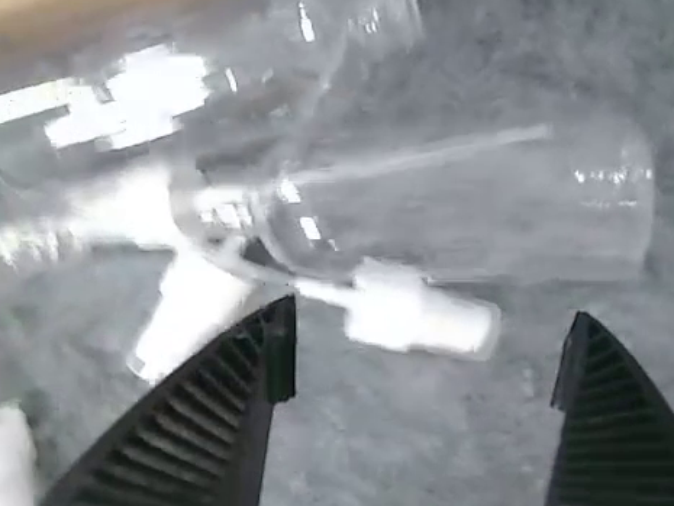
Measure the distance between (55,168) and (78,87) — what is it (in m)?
0.027

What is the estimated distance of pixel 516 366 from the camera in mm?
202

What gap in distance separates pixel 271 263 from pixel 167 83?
0.203 feet

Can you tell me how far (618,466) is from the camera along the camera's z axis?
0.089 metres

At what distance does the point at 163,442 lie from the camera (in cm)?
9.7

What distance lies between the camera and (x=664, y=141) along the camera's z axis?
17.6 centimetres

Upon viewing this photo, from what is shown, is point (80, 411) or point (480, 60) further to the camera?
point (80, 411)

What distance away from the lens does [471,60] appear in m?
0.177

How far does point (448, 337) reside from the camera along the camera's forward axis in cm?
19.8

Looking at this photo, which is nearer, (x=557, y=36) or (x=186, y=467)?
(x=186, y=467)

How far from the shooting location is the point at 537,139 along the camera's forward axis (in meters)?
0.181

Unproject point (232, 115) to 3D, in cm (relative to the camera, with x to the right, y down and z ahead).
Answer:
(-3.1, -4.1, 19.3)

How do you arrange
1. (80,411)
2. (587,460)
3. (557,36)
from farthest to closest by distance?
(80,411), (557,36), (587,460)

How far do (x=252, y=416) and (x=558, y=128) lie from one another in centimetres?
12.1

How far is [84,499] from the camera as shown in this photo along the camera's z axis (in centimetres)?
8.6

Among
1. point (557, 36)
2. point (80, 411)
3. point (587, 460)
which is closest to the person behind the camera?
point (587, 460)

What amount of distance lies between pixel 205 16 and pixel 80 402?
134 millimetres

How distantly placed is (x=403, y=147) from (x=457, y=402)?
0.273ft

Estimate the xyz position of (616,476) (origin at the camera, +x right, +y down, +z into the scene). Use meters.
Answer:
(0.038, 0.030, 0.088)

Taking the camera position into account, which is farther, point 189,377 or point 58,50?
point 58,50

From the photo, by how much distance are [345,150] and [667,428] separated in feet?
0.392

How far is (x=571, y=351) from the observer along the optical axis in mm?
117

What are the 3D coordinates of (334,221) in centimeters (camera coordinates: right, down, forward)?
(-0.1, -1.0, 19.7)
